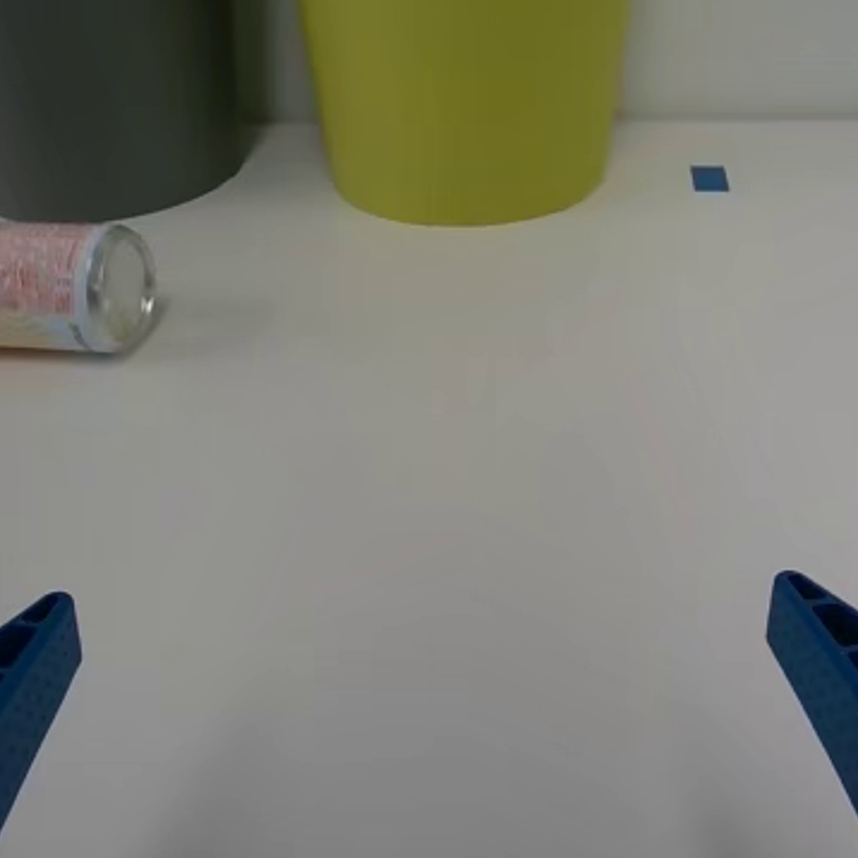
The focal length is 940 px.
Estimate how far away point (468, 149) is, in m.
0.462
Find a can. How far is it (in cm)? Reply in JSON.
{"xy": [104, 291], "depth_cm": 37.0}
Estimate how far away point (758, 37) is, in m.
0.589
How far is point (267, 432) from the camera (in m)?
0.339
